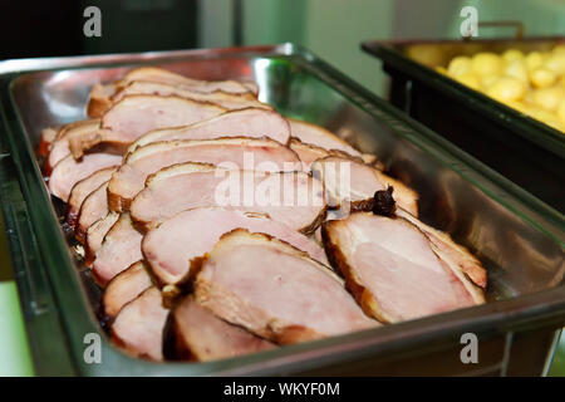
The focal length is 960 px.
checking depth order, the yellow potato located at 507,89 or the sliced ham located at 231,194 nearer the camera? -> The sliced ham
camera to the ham slice located at 196,152 distance pls -> About 71.8 centimetres
Could you work out the distance between the yellow potato located at 507,89 and the sliced ham located at 231,194? -> About 34.4 centimetres
